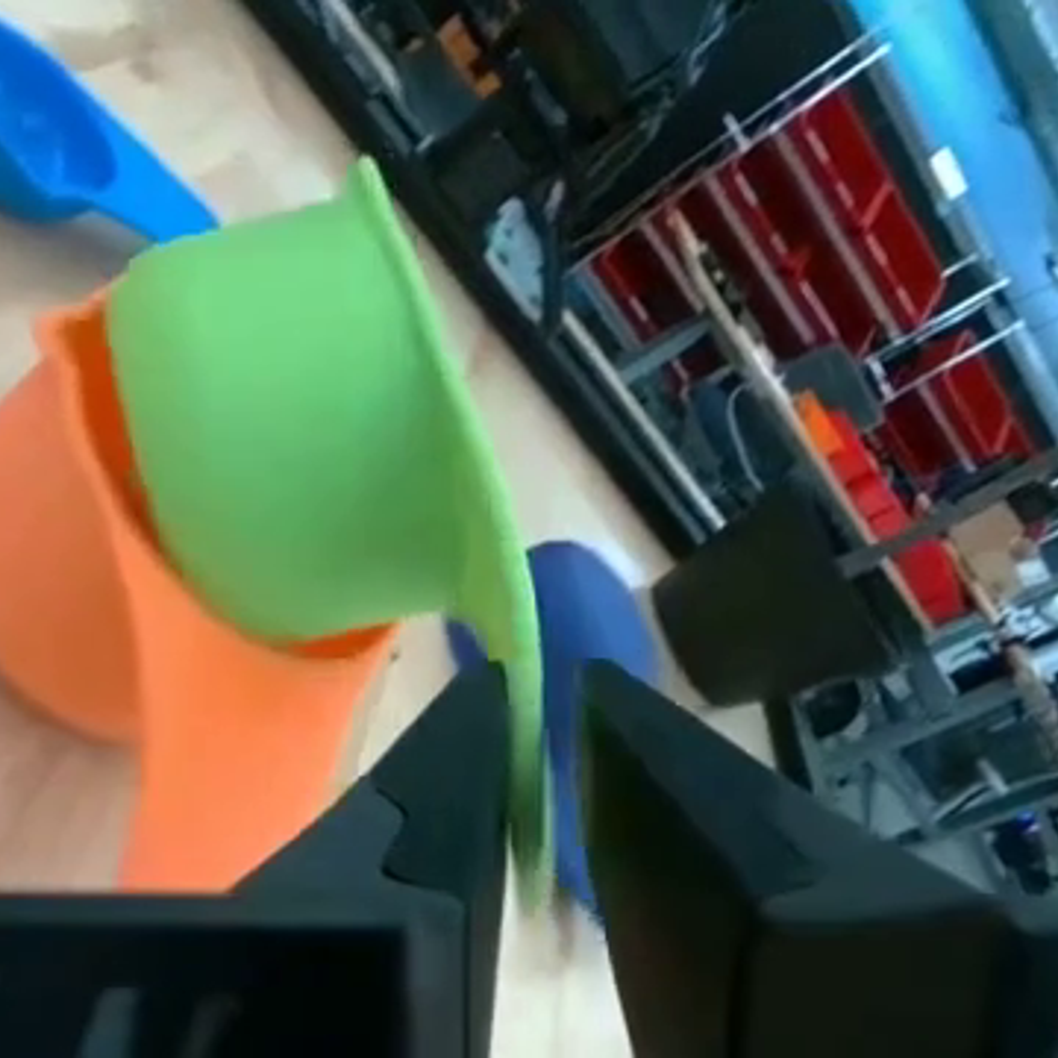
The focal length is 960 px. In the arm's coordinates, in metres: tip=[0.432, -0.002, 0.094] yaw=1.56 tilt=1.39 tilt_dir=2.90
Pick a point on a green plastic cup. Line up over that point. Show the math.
Green plastic cup: at (312, 451)
Where the gripper would land: (25, 976)
Gap right in the image ≈ -0.026 m (measured in the arm's xy plane; from this camera angle, the point appears right of the landing spot)
Gap up in the image ≈ 0.037 m
Image right, in the arm's axes = (cos(yaw), sin(yaw)) = (cos(1.56), sin(1.56)) = (0.011, 1.000)
Image up, in the arm's axes = (-sin(yaw), cos(yaw)) = (-1.000, 0.011)
Move = gap right * image right + gap up * image up = -0.026 * (0.011, 1.000) + 0.037 * (-1.000, 0.011) = (-0.037, -0.026) m
New position = tip + move = (0.432, -0.002) + (-0.037, -0.026) = (0.395, -0.028) m
Distance to move = sqrt((-0.037)^2 + (-0.026)^2) = 0.045 m
Already lined up (within 0.02 m)? 0.045 >= 0.02, so no
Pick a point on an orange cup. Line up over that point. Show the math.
Orange cup: at (92, 627)
Where the gripper would land: (25, 976)
Gap right in the image ≈ -0.023 m (measured in the arm's xy plane; from this camera angle, the point appears right of the landing spot)
Gap up in the image ≈ 0.041 m
Image right, in the arm's axes = (cos(yaw), sin(yaw)) = (cos(1.56), sin(1.56)) = (0.011, 1.000)
Image up, in the arm's axes = (-sin(yaw), cos(yaw)) = (-1.000, 0.011)
Move = gap right * image right + gap up * image up = -0.023 * (0.011, 1.000) + 0.041 * (-1.000, 0.011) = (-0.041, -0.023) m
New position = tip + move = (0.432, -0.002) + (-0.041, -0.023) = (0.391, -0.025) m
Distance to move = sqrt((-0.041)^2 + (-0.023)^2) = 0.047 m
Already lined up (within 0.02 m)? 0.047 >= 0.02, so no
